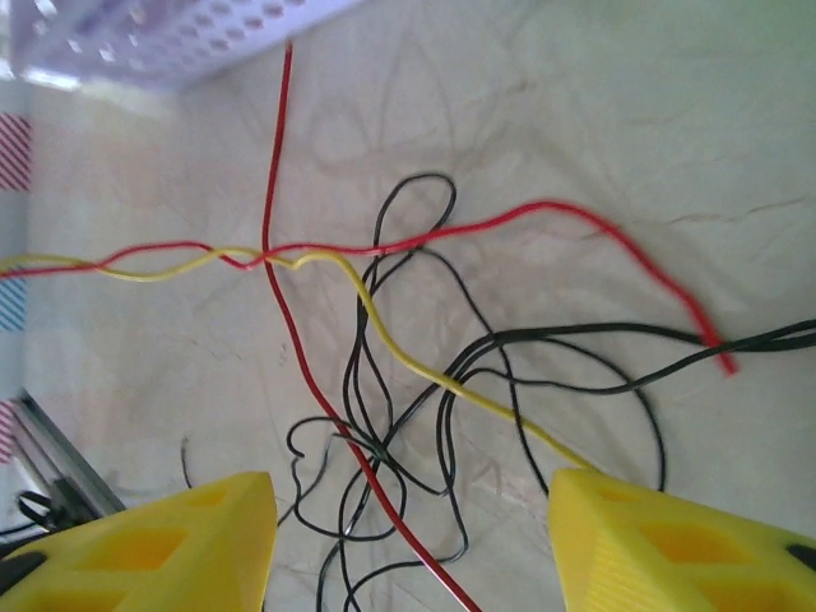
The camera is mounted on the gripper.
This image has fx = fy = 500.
Only counting the approach direction, the lilac basket at (x=162, y=45) is forward of the fingertip plane by 20 cm.
To center on the lilac basket at (x=162, y=45), the arm must translate left.
Aligning the fingers with the lilac basket at (x=162, y=45), as seen in the wrist camera, takes a vertical move of 8 cm up.
